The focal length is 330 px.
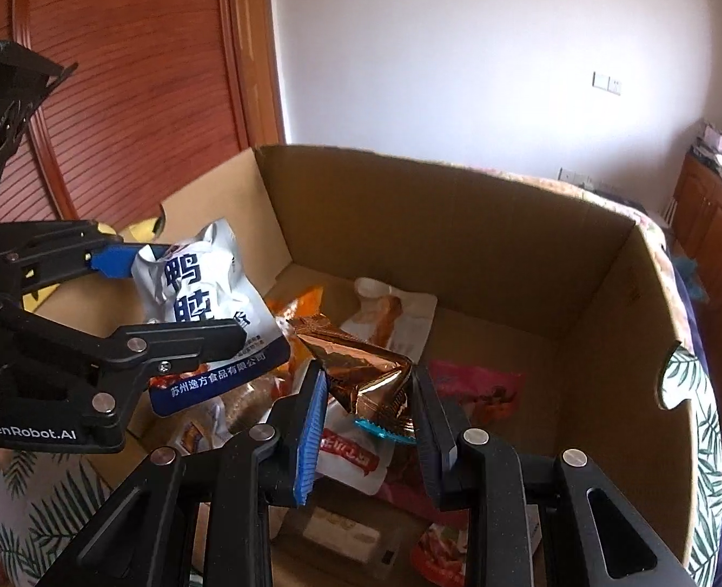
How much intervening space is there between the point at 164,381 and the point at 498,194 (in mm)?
211

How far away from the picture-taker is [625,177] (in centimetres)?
134.5

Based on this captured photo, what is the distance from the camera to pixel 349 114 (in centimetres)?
183.3

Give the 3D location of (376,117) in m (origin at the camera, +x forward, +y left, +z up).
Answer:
(1.788, -0.086, 1.042)

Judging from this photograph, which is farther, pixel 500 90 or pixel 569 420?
pixel 500 90

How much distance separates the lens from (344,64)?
1.610m

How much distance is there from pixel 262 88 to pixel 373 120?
72.3 cm

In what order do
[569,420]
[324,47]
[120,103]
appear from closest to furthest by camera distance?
[569,420], [120,103], [324,47]

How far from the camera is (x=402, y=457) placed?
0.170 meters

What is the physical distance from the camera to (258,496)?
0.060 meters

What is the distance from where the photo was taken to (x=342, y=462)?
162 millimetres

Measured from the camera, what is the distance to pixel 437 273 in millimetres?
257

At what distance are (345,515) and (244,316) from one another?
4.90 inches

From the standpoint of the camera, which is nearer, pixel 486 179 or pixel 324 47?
pixel 486 179

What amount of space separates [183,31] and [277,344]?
1.052 meters

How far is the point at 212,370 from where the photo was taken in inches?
5.05

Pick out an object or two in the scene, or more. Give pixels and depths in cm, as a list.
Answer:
- copper-coloured foil snack packet (371, 370): 11.2 cm
- open brown cardboard box (430, 229): 23.5 cm

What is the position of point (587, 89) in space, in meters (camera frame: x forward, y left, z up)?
(1.162, -1.148, 1.028)
